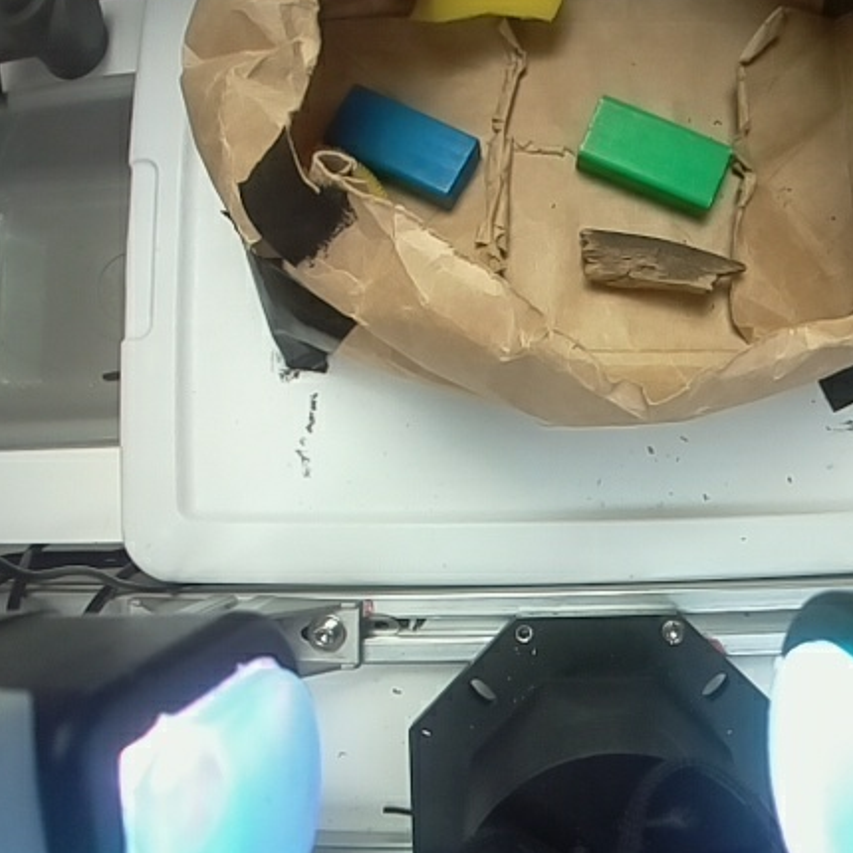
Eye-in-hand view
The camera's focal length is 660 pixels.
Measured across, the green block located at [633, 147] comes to 1.3in.
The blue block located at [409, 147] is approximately 1.3in in width.
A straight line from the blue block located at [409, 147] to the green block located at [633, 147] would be 3.7in long.
